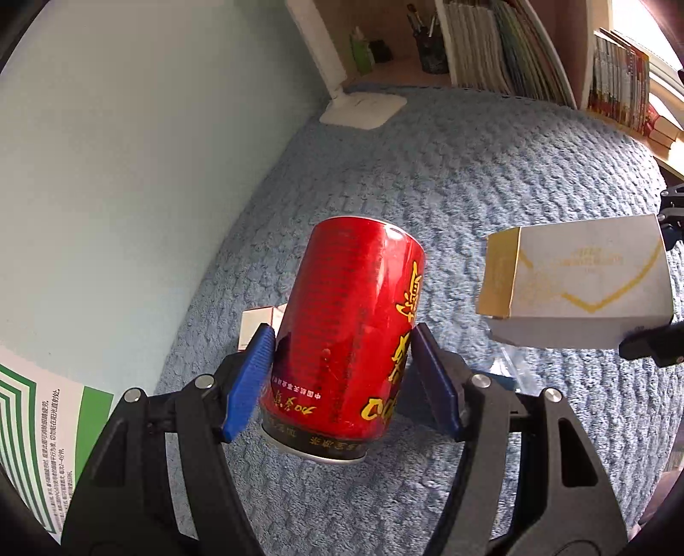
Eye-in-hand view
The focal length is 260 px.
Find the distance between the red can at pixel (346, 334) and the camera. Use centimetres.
9.5
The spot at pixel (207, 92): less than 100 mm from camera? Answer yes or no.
No.
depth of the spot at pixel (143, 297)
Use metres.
0.287
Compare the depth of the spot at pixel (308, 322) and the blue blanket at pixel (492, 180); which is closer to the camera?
spot at pixel (308, 322)
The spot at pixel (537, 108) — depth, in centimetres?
30.4
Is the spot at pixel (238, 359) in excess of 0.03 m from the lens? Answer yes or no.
Yes.
